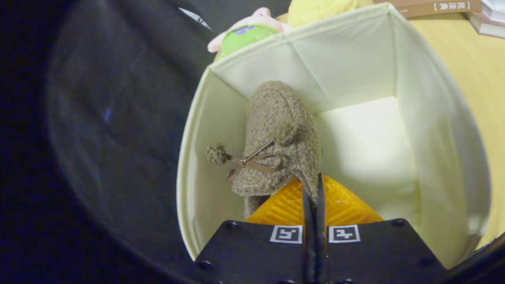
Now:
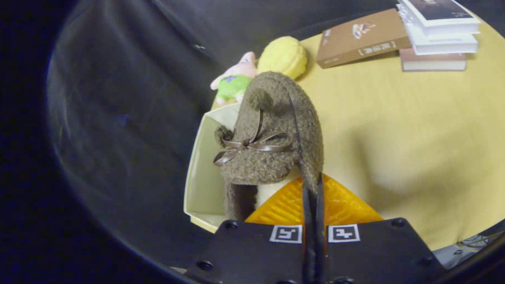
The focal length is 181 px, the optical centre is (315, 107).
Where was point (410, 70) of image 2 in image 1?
[484, 34]
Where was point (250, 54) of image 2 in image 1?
[265, 10]
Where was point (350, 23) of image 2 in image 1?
out of view
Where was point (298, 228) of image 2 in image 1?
on the gripper
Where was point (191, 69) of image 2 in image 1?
[179, 37]
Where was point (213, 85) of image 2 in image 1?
[211, 46]
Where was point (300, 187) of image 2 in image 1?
on the gripper
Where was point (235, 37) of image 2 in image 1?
out of view
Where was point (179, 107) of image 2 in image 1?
[160, 85]
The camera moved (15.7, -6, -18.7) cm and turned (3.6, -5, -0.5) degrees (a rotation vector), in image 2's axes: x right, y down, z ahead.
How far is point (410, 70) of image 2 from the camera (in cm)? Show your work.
Match in image 1: (484, 34)
Lens distortion: too large to triangulate
Estimated depth ≈ 38.5 cm
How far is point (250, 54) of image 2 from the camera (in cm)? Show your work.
Match in image 1: (265, 10)
Lens distortion: too large to triangulate
Estimated depth ≈ 68.7 cm
